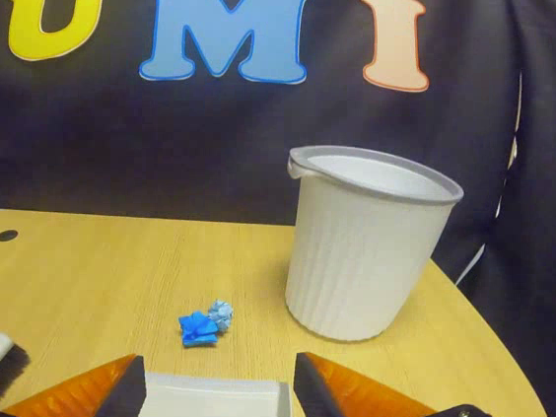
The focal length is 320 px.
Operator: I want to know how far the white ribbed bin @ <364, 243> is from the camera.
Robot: About 11.8 inches.
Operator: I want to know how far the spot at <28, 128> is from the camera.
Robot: About 20.6 inches.
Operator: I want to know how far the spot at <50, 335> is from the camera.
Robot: About 11.2 inches.
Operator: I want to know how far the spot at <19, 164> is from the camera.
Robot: About 21.7 inches.
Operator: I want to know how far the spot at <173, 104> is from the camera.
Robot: About 21.7 inches.
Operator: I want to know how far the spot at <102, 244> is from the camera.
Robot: About 20.1 inches.
